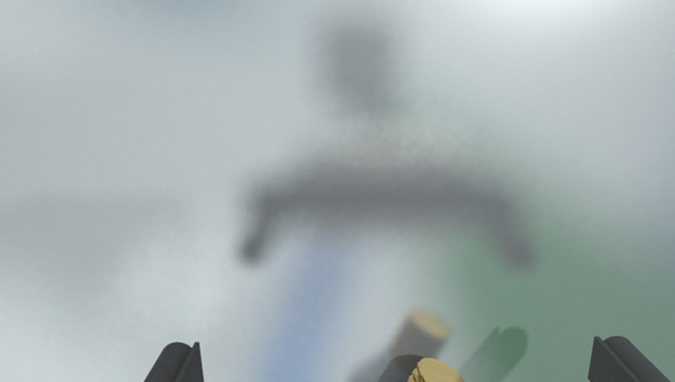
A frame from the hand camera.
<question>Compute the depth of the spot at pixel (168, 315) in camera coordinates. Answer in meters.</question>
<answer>0.123 m</answer>
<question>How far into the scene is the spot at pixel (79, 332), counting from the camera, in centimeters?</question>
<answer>12.6 cm</answer>
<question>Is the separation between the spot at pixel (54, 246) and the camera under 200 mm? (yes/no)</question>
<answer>Yes</answer>
